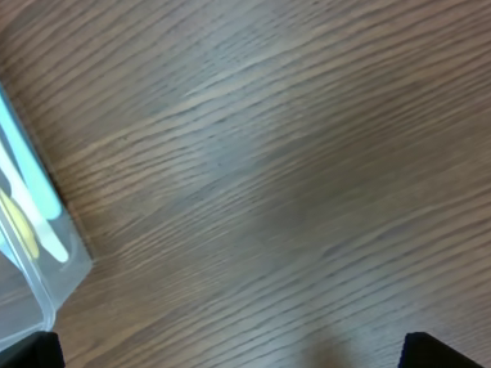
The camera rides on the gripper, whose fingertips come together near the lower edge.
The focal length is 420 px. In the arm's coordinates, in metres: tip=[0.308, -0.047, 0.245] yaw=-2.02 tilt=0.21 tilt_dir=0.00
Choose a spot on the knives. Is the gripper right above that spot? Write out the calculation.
Knives: pixel (9, 116)
Going straight down, the gripper lands at: (253, 171)
Gap right in the picture ≈ -0.204 m
Gap up in the picture ≈ 0.044 m
Picture right, in the arm's axes = (cos(yaw), sin(yaw)) = (cos(-2.02), sin(-2.02)) = (-0.434, -0.901)
Picture up, in the arm's axes = (-sin(yaw), cos(yaw)) = (0.901, -0.434)
Move = gap right × picture right + gap up × picture up = -0.204 × (-0.434, -0.901) + 0.044 × (0.901, -0.434) = (0.128, 0.165) m
Target = tip + move = (0.308, -0.047) + (0.128, 0.165) = (0.436, 0.118) m
Length of the move = √(0.128² + 0.165²) = 0.209 m
Lined up (within 0.02 m)? 0.209 ≥ 0.02, so no
